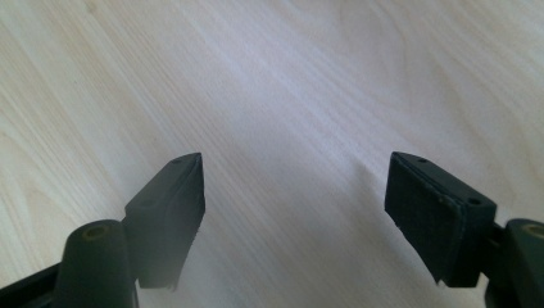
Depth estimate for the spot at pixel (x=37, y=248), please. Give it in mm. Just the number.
133
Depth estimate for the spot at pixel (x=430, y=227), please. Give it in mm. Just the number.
75
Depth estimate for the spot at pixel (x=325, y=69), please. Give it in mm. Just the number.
132
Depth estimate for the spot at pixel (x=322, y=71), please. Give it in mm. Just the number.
132
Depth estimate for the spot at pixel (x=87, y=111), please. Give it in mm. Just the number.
140
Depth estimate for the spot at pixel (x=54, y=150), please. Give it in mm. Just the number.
138
